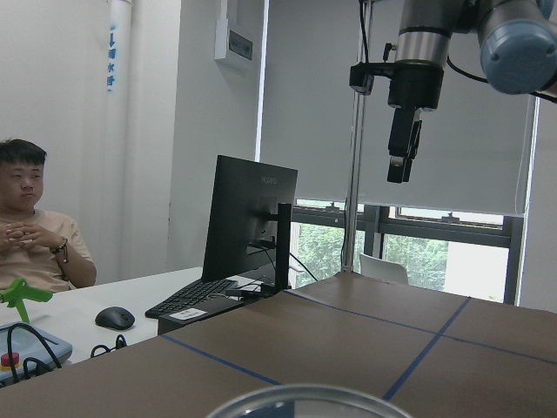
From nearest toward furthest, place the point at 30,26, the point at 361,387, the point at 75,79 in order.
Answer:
the point at 361,387, the point at 30,26, the point at 75,79

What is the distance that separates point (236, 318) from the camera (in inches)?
33.26

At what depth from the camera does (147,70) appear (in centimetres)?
238.3

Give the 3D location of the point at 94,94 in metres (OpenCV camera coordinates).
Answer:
(-1.127, -0.711, 2.469)

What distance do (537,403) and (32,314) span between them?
44.31 inches

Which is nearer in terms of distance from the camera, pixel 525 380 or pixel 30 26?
pixel 525 380

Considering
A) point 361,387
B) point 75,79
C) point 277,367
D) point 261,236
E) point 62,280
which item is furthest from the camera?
point 75,79

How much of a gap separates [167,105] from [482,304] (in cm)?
190.5

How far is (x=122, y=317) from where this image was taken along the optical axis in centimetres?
102.1

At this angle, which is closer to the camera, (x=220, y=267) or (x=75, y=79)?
(x=220, y=267)

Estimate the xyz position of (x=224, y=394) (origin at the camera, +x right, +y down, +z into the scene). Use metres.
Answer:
(-0.073, 0.248, 0.547)

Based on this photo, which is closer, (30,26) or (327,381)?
(327,381)

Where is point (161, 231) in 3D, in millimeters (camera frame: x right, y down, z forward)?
(-678, 118, 2337)

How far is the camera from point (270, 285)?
1.382 m

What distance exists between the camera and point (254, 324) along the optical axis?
81.8cm

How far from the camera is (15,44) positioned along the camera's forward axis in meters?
2.159

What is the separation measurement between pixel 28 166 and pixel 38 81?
981 millimetres

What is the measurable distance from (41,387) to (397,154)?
575mm

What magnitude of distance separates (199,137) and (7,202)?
45.62 inches

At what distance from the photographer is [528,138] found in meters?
2.182

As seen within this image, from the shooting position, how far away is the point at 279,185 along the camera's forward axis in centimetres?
130.0

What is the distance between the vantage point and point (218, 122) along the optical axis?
8.542ft

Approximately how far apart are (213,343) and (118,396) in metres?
0.208
